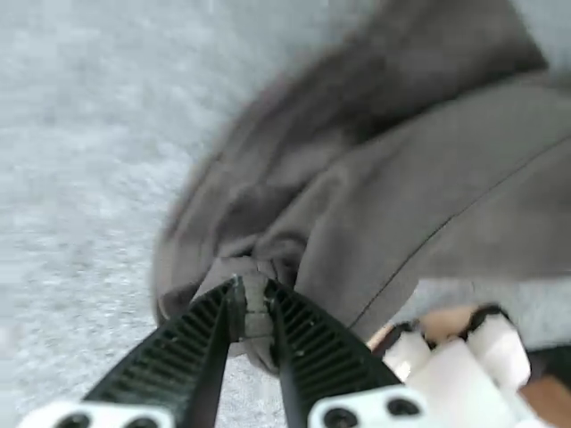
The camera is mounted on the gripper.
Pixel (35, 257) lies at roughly 17 cm from the camera.
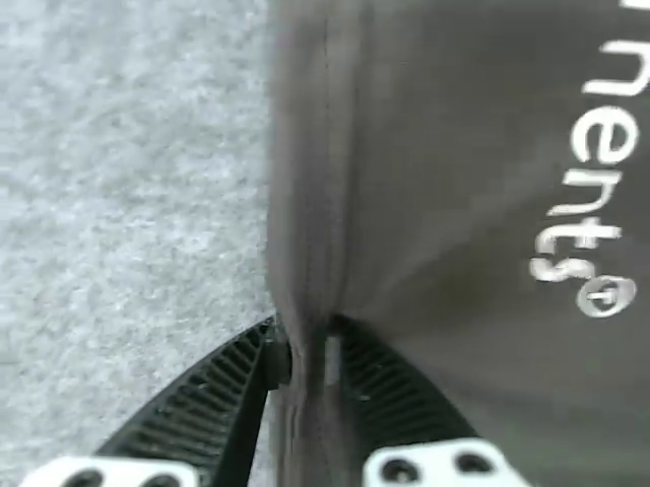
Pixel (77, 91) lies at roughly 9 cm from the camera.
